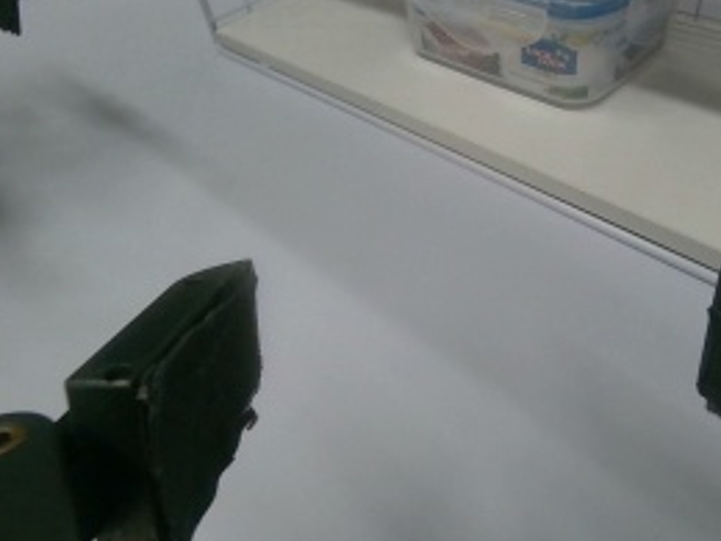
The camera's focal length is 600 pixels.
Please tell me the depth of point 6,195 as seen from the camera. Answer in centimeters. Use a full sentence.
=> Point 6,195 appears at a camera distance of 31.5 centimeters.
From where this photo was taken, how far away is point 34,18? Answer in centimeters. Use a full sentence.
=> From the viewpoint of this photo, point 34,18 is 49.2 centimeters away.
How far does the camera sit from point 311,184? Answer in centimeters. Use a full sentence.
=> Point 311,184 sits 27.9 centimeters from the camera.
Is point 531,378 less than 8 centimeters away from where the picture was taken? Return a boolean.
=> false
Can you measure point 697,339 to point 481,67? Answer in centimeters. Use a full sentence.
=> Between point 697,339 and point 481,67, the distance is 16.6 centimeters.
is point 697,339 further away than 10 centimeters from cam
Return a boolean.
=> true
